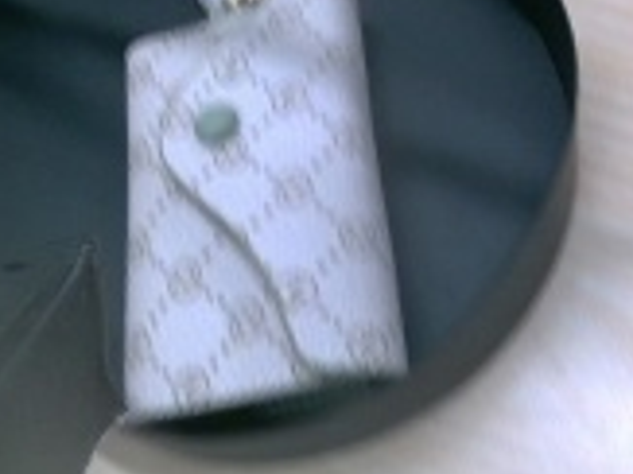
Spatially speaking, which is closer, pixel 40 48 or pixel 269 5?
pixel 269 5

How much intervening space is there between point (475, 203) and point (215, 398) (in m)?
0.074

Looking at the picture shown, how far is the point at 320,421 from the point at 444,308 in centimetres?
4.1

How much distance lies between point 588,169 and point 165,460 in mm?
119

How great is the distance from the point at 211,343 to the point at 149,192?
4.1cm

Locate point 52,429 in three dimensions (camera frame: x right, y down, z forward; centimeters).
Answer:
(-2.6, 1.9, 8.3)

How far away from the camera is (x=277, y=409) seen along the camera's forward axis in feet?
0.573

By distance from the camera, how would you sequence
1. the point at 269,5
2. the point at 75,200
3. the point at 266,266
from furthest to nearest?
the point at 75,200
the point at 269,5
the point at 266,266

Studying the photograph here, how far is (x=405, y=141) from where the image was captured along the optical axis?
8.22 inches

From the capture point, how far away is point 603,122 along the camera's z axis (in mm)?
200

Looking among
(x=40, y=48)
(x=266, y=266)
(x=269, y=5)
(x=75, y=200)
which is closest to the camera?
(x=266, y=266)

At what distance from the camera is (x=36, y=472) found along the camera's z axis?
0.261 feet

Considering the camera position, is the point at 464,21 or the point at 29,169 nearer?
the point at 464,21

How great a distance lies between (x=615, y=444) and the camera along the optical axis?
169 millimetres

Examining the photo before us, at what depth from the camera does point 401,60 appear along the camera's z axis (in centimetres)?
22.0

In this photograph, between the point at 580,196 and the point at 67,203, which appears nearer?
the point at 580,196

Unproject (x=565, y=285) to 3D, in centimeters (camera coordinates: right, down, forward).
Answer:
(5.5, 1.1, 18.6)

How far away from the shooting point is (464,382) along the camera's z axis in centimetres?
18.3

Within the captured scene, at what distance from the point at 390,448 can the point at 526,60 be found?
10.0cm

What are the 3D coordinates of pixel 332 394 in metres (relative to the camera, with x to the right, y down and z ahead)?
(0.003, 0.032, 0.171)

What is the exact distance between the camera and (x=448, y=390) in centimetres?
18.2

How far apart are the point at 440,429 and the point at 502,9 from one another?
0.108 metres

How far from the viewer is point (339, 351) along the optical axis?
0.165 metres
